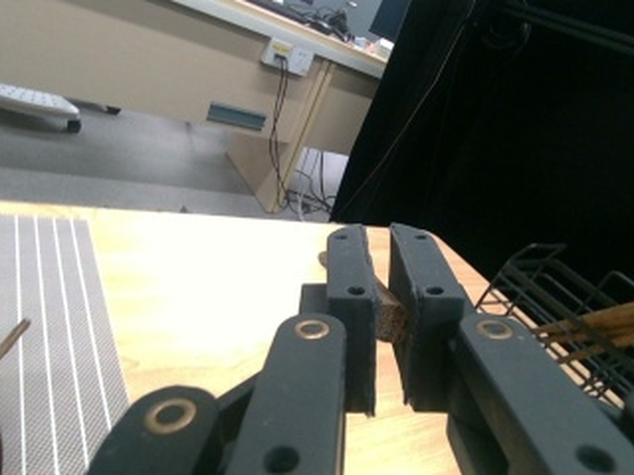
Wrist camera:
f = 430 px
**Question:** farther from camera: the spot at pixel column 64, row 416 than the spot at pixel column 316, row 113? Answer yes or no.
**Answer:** no

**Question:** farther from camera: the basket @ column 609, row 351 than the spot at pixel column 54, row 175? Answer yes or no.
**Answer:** no

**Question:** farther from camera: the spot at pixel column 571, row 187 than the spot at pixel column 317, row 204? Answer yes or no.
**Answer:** no

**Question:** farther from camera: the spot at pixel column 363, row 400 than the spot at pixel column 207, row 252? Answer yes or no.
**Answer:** no

